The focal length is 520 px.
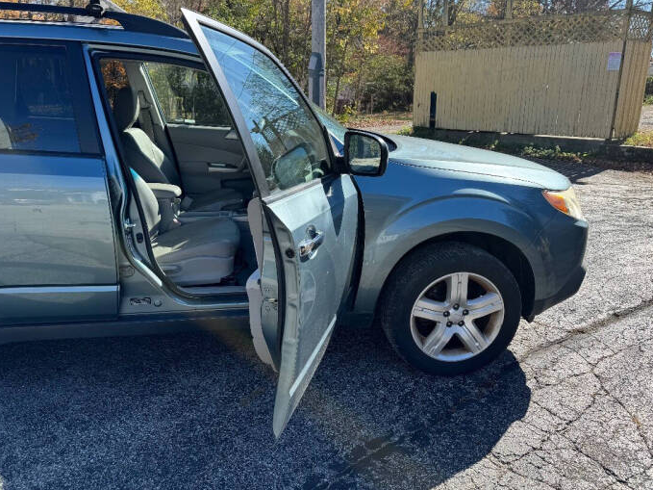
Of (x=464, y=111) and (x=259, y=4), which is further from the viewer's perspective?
(x=464, y=111)

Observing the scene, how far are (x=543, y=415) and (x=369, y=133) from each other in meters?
1.72

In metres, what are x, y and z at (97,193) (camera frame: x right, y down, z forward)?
(-1.08, -0.25, 2.43)

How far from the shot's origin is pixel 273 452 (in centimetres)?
241

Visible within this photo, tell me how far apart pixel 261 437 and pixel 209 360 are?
785mm

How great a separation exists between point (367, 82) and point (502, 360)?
2103 centimetres

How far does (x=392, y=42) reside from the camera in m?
27.1

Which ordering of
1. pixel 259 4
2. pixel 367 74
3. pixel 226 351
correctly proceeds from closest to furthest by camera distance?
pixel 226 351, pixel 259 4, pixel 367 74

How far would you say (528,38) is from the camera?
11.3 meters

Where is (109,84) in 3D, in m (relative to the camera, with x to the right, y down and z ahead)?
(-1.35, -1.00, 3.18)

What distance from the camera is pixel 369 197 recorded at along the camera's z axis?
2694 millimetres

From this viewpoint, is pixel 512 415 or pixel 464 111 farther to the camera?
pixel 464 111

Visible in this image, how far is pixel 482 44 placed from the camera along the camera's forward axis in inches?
474

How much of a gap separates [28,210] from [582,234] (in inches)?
112

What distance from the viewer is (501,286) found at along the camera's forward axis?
9.39ft

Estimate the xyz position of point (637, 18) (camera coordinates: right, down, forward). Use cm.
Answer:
(586, -427, 994)

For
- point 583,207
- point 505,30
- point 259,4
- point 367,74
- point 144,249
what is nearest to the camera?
point 144,249

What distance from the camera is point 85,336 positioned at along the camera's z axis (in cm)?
266

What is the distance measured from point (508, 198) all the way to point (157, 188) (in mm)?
2082

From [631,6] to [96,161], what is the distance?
10.9 meters

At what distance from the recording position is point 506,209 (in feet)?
9.13

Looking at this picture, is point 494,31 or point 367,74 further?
point 367,74

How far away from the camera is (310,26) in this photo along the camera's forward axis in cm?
1102
